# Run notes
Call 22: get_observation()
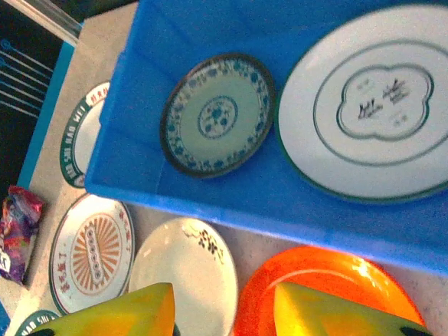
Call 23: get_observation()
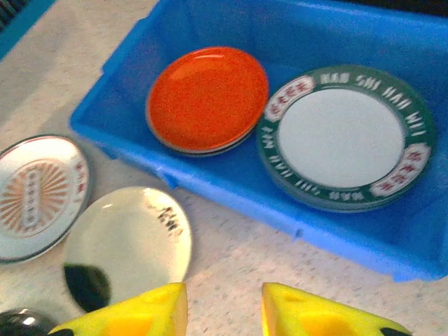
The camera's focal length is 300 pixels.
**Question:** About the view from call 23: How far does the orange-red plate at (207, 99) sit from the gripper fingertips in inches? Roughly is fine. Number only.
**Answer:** 13

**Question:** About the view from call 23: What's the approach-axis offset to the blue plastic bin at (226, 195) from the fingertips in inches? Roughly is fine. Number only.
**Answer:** 6

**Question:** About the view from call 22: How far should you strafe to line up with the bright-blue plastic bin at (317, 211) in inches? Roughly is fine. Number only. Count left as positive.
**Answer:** -3

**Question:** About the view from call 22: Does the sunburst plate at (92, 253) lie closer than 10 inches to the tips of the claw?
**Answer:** No.

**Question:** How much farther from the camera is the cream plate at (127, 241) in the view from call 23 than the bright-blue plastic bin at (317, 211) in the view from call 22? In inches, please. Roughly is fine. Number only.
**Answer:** 3

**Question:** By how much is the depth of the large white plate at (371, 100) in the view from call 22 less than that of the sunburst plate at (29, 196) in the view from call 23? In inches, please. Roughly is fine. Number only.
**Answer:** 5

